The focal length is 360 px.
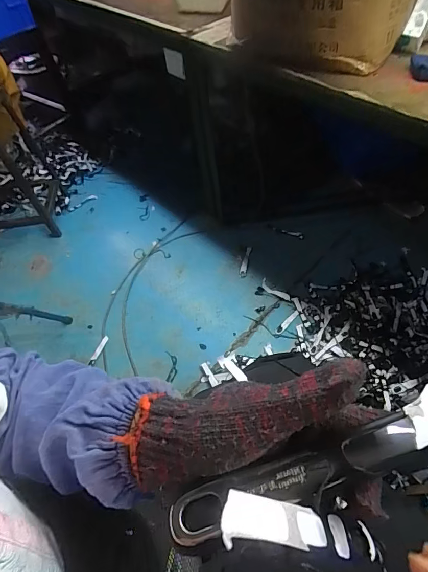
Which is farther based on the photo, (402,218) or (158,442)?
(402,218)

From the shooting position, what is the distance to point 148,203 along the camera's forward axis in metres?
1.67

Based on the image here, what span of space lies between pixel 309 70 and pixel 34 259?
1291 mm

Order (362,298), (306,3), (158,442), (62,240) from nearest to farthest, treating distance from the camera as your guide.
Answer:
(158,442) → (306,3) → (362,298) → (62,240)

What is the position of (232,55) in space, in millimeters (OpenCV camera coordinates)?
(53, -643, 972)

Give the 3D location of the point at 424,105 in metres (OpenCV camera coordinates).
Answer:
(0.447, -0.382, 0.700)

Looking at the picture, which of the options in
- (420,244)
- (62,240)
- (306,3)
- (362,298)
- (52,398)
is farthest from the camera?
(62,240)

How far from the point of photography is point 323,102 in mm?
1097

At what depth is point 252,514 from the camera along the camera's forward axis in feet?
0.49

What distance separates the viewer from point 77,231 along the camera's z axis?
167.5 cm

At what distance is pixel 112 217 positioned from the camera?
167.0cm

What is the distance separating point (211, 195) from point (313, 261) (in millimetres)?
748

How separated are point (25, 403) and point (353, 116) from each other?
1.25 metres

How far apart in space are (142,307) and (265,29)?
942mm

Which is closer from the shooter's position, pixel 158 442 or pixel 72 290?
pixel 158 442

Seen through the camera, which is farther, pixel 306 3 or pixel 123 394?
pixel 306 3

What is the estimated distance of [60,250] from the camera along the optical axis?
5.259ft

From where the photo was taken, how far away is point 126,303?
1359mm

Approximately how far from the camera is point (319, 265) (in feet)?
4.37

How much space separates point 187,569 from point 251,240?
118.6 cm

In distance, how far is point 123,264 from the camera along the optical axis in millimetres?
1468

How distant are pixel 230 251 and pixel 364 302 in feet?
1.81

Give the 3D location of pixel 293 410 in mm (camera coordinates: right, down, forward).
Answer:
(45, 70, 198)
